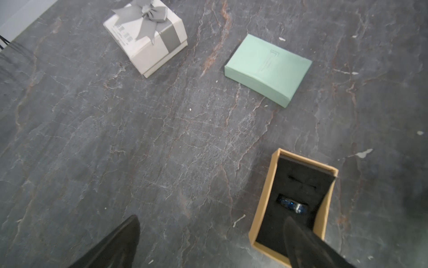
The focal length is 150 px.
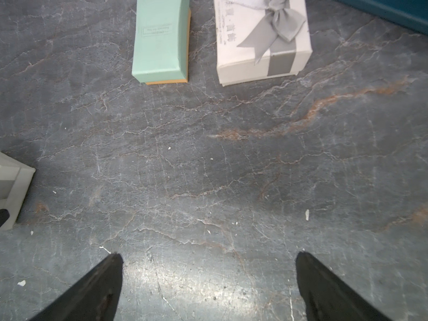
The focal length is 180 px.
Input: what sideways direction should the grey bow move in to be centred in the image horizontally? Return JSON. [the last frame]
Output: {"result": "left"}
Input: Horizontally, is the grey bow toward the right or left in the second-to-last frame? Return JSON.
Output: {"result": "left"}
